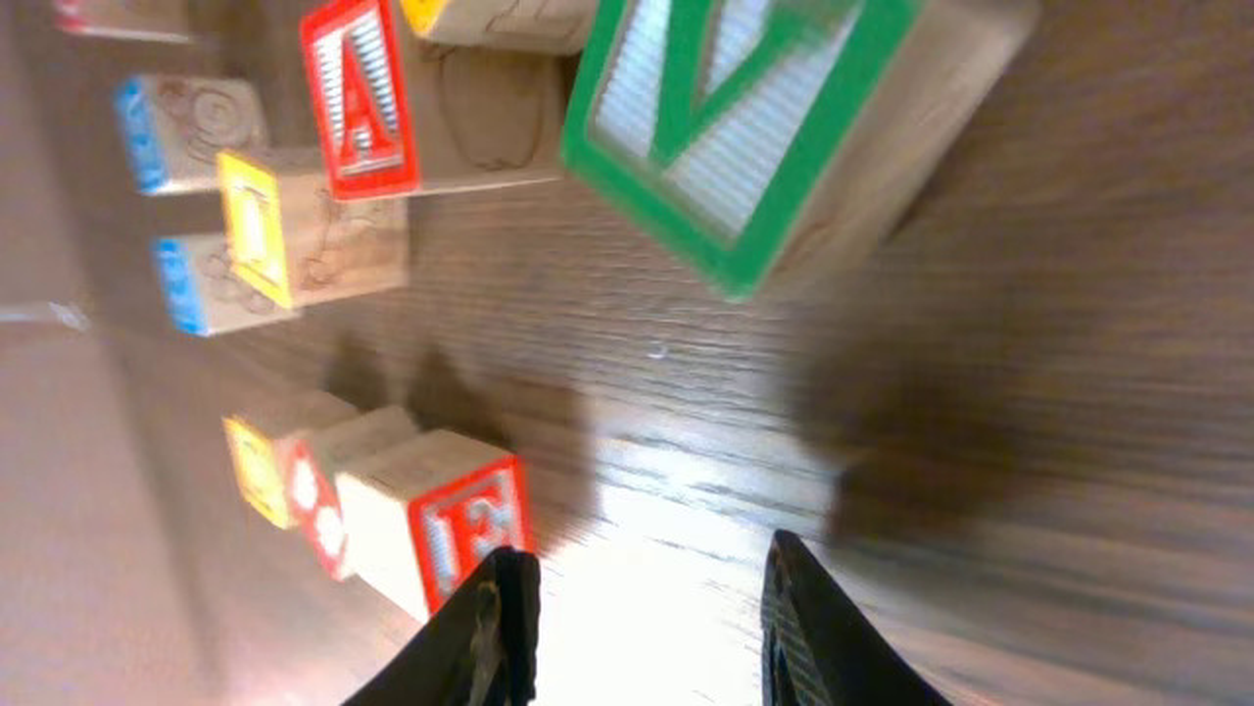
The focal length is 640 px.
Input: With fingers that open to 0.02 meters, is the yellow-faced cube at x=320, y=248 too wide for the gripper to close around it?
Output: Yep.
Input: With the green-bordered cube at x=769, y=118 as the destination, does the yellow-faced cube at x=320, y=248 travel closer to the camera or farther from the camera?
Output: Closer.
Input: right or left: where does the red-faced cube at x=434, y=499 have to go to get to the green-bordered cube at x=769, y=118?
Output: Right.
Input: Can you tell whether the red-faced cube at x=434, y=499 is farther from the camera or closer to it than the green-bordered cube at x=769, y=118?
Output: Farther.
